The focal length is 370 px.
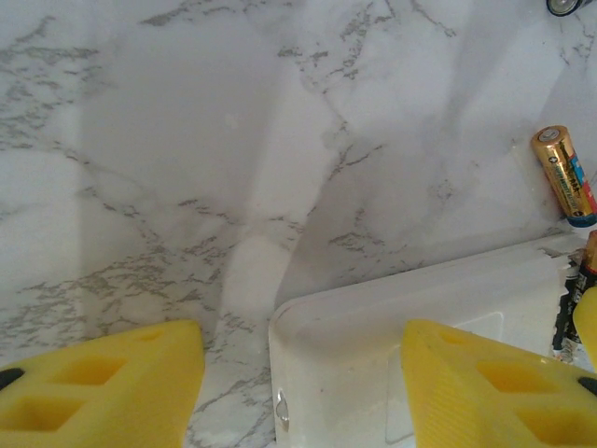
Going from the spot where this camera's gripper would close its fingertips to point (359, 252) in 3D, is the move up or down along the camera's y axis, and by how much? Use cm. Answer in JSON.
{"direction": "up", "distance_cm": 2.1}

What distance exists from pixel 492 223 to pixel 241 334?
0.091 m

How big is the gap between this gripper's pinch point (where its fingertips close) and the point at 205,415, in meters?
0.033

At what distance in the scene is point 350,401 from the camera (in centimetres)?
9.1

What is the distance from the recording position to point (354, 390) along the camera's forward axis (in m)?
0.090

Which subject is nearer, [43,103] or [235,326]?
[43,103]

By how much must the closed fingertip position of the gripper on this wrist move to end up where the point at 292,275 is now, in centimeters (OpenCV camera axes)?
(-0.2, -1.6, 0.2)

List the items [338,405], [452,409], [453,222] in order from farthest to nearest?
[453,222]
[338,405]
[452,409]

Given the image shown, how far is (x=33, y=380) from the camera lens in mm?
62

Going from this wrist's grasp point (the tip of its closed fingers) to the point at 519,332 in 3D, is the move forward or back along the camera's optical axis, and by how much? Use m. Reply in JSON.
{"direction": "forward", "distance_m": 0.019}

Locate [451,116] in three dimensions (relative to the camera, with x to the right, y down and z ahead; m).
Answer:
(0.045, -0.031, 0.106)

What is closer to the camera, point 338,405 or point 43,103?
point 43,103

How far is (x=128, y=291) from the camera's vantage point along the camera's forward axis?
81mm

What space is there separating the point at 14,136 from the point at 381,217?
0.086 meters

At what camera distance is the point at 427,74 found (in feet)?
0.327

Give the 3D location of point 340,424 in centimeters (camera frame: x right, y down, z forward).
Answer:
(1.1, 5.1, 9.1)

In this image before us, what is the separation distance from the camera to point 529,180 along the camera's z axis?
12.6 centimetres

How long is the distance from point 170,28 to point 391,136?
60 mm

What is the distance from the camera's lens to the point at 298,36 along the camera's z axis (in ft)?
0.274

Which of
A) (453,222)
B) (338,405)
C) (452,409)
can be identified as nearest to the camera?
(452,409)

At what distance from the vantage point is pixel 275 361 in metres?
0.094

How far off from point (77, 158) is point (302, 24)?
5.6 cm

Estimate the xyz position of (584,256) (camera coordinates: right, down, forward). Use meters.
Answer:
(0.101, 0.012, 0.127)

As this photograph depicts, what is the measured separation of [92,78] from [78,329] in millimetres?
52

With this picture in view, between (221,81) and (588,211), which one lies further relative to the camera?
(588,211)

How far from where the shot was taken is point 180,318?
8.7cm

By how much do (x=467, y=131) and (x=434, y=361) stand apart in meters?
0.071
